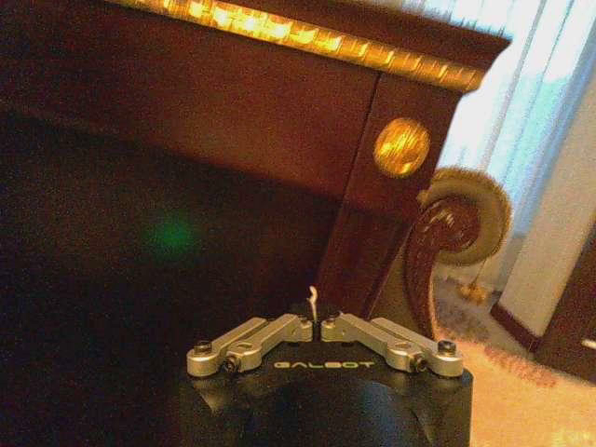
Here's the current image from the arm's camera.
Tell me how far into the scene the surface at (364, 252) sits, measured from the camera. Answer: 36 centimetres
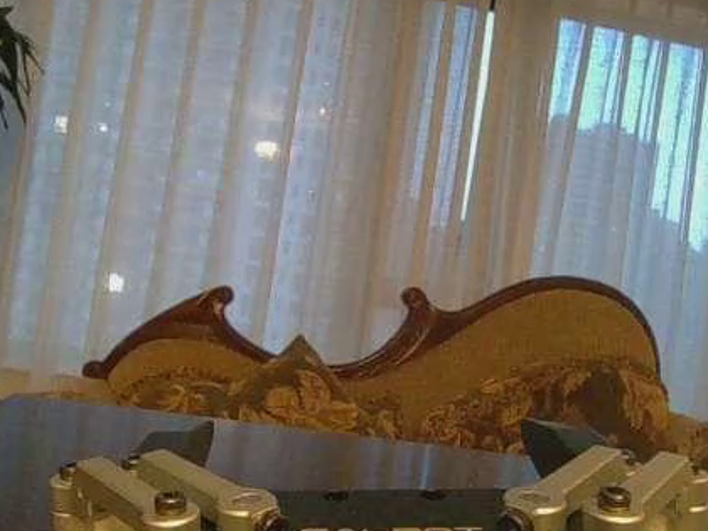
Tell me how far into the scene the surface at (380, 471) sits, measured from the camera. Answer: 57 centimetres
